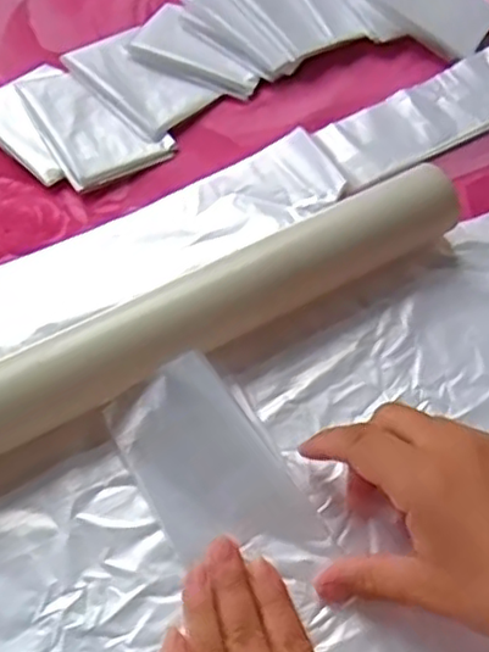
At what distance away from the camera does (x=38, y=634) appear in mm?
309

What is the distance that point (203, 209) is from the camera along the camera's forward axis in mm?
419

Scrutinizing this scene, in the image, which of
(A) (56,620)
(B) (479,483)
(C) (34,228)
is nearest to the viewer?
(B) (479,483)

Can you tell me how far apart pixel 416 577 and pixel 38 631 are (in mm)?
159

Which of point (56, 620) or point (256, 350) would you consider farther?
point (256, 350)

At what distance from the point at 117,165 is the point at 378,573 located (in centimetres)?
26.5

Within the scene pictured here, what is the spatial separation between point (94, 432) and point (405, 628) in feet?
0.536

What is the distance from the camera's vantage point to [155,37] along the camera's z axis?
47.2cm

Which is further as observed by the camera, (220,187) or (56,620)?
(220,187)

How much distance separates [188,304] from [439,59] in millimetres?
247

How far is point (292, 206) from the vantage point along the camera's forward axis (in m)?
0.418

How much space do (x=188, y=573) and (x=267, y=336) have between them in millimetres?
122

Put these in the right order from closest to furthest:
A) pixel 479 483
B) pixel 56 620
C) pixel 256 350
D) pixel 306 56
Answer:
pixel 479 483 < pixel 56 620 < pixel 256 350 < pixel 306 56

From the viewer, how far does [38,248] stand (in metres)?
0.411

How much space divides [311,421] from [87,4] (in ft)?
1.094

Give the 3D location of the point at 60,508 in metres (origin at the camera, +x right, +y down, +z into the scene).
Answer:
(-0.083, 0.083, 0.335)

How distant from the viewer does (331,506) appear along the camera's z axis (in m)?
0.339

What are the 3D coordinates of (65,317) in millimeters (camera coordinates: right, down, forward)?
(-91, -4, 380)

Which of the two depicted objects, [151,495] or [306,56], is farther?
[306,56]

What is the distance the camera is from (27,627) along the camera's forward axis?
311mm

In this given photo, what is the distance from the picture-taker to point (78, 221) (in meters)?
0.420

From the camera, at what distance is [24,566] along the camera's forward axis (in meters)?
0.323

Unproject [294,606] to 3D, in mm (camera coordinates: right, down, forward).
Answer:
(21, 120, 314)
